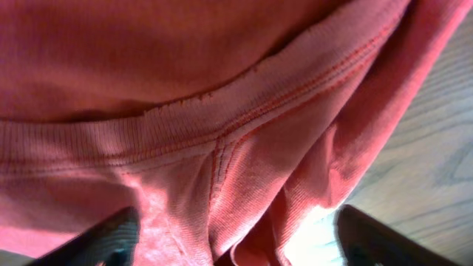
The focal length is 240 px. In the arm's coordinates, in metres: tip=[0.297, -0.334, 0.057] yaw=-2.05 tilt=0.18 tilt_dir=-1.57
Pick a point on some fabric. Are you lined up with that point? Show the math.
Fabric: at (240, 161)
Going straight down, the gripper lands at: (235, 218)
Gap right in the picture ~ 0.002 m
Gap up in the picture ~ 0.024 m
Picture right, in the arm's axes = (cos(yaw), sin(yaw)) = (cos(-2.05), sin(-2.05)) = (-0.461, -0.887)
Picture up, in the arm's axes = (-sin(yaw), cos(yaw)) = (0.887, -0.461)
Move = gap right * picture right + gap up * picture up = 0.002 * (-0.461, -0.887) + 0.024 * (0.887, -0.461) = (0.020, -0.013) m
New position = tip + move = (0.297, -0.334) + (0.020, -0.013) = (0.317, -0.347) m
Length of the move = sqrt(0.020**2 + (-0.013)**2) = 0.024 m
Lined up (within 0.02 m)? 0.024 >= 0.02, so no
